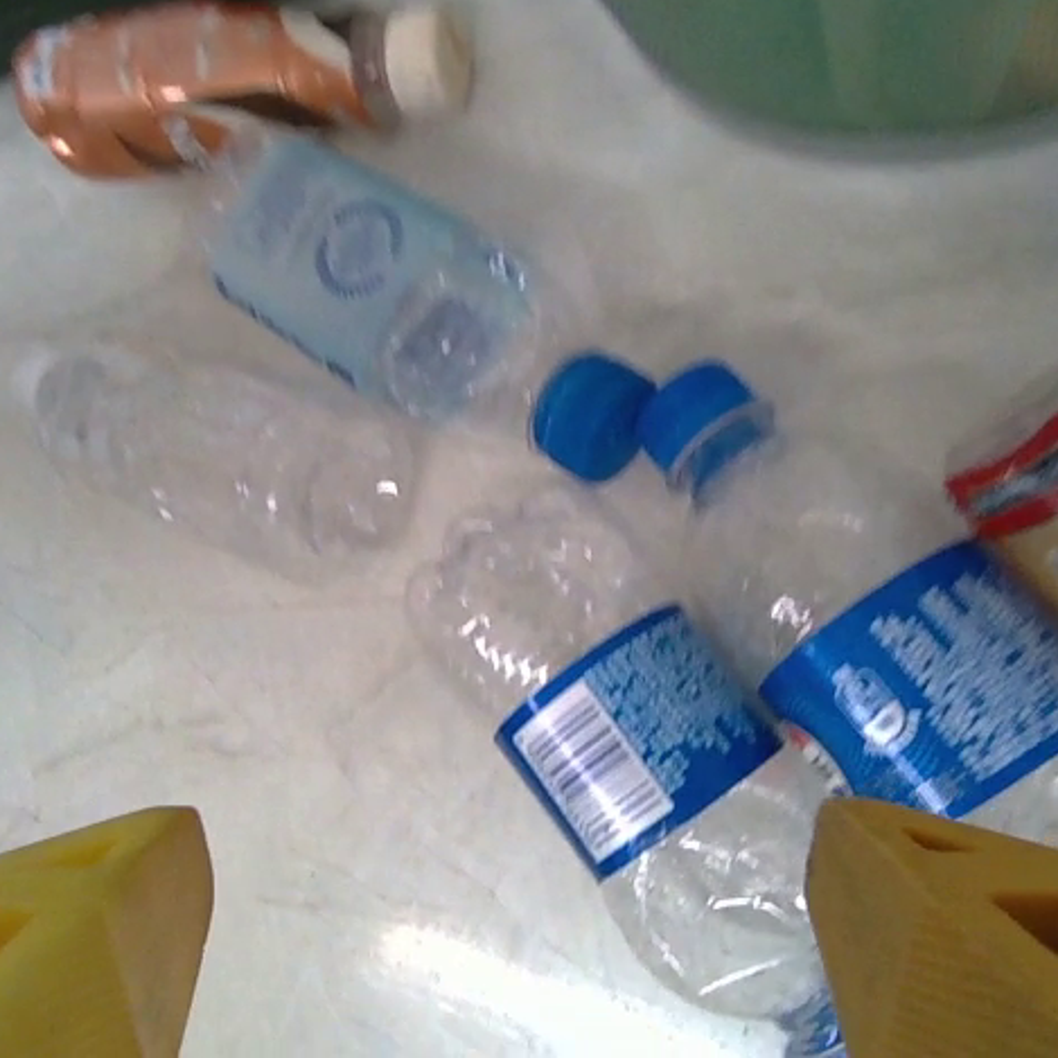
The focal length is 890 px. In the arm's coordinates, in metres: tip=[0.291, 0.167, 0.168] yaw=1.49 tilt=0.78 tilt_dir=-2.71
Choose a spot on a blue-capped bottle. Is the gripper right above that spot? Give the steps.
Blue-capped bottle: pixel (912, 668)
Going straight down, the gripper lands at: (727, 775)
Offset right in the image ~ 0.038 m
Offset up in the image ~ 0.020 m
Image right, in the arm's axes = (cos(yaw), sin(yaw)) = (cos(1.49), sin(1.49)) = (0.081, 0.997)
Image up, in the arm's axes = (-sin(yaw), cos(yaw)) = (-0.997, 0.081)
Move = offset right * image right + offset up * image up = 0.038 * (0.081, 0.997) + 0.020 * (-0.997, 0.081) = (-0.017, 0.040) m
Goal = tip + move = (0.291, 0.167) + (-0.017, 0.040) = (0.274, 0.207) m
Length of the move = sqrt((-0.017)**2 + 0.040**2) = 0.043 m
Lined up (within 0.02 m)? 0.043 >= 0.02, so no
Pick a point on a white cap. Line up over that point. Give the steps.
White cap: pixel (425, 41)
Going straight down, the gripper lands at: (727, 775)
Offset right in the image ~ -0.082 m
Offset up in the image ~ 0.219 m
Image right, in the arm's axes = (cos(yaw), sin(yaw)) = (cos(1.49), sin(1.49)) = (0.081, 0.997)
Image up, in the arm's axes = (-sin(yaw), cos(yaw)) = (-0.997, 0.081)
Move = offset right * image right + offset up * image up = -0.082 * (0.081, 0.997) + 0.219 * (-0.997, 0.081) = (-0.225, -0.064) m
Goal = tip + move = (0.291, 0.167) + (-0.225, -0.064) = (0.066, 0.103) m
Length of the move = sqrt((-0.225)**2 + (-0.064)**2) = 0.234 m
Already lined up (within 0.02 m)? 0.234 >= 0.02, so no
